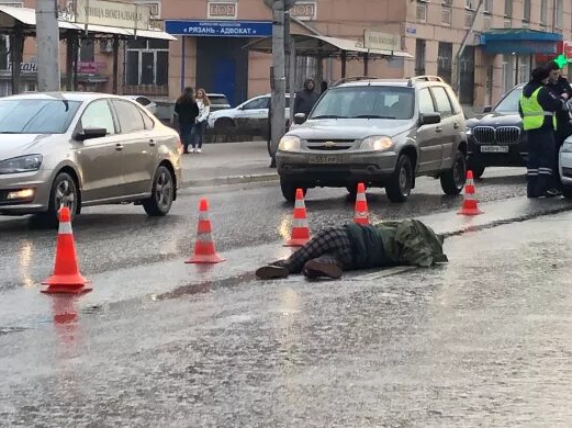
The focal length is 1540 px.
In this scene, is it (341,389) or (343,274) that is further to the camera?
(343,274)

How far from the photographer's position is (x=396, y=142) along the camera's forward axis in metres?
21.1

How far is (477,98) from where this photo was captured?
62.2m

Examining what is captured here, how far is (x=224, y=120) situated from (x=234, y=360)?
4257cm

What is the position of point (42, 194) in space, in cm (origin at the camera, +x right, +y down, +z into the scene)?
(-268, -21, 1685)

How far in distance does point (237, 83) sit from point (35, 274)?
44.4 metres

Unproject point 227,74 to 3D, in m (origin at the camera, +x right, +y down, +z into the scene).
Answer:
(-2.16, -5.21, 57.15)

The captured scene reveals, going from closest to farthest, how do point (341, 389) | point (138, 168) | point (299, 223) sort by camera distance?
point (341, 389) → point (299, 223) → point (138, 168)

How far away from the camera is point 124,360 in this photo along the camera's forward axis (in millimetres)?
8427

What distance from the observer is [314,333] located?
9482 millimetres

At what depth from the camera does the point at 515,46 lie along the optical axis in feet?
203

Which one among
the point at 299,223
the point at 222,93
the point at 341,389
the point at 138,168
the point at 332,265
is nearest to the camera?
the point at 341,389

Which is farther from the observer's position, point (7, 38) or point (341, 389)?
point (7, 38)

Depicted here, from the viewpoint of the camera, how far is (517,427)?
6.73 metres

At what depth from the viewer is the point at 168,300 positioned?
36.5 feet

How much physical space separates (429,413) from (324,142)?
14158mm

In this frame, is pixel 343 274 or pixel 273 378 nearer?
pixel 273 378

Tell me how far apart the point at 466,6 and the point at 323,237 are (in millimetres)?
49200

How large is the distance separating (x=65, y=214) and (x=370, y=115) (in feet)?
36.4

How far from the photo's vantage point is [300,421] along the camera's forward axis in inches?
268

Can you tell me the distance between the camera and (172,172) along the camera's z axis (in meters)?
19.7

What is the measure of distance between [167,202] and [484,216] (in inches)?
157

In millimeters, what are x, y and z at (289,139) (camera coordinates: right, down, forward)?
(45, -1018, 21130)
